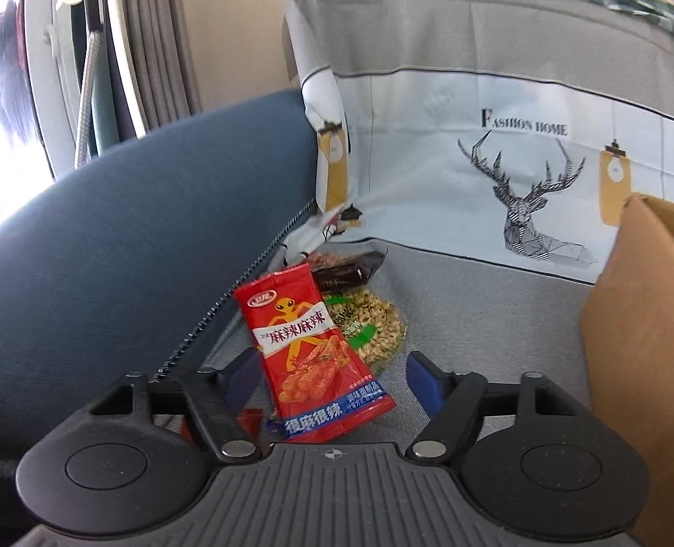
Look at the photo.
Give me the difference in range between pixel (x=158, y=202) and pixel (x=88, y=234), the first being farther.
4.5 cm.
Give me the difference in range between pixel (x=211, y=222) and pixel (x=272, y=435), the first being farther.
4.7 cm.
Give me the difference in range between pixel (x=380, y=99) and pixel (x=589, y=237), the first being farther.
9.2 cm.
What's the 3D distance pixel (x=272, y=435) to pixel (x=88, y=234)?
17.3 cm.
